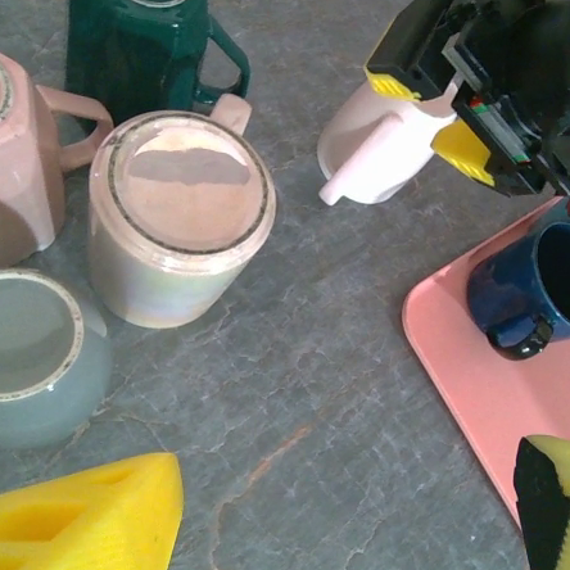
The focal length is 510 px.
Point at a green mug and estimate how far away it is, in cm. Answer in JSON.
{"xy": [148, 39], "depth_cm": 26.6}
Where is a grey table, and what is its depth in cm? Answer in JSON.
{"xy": [322, 406], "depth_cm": 35.0}
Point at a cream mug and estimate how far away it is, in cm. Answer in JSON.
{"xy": [181, 218], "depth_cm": 22.5}
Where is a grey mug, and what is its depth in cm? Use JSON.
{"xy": [13, 354], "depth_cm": 19.3}
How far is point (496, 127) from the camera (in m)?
0.226
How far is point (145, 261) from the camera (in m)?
0.217
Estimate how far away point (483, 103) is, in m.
0.216
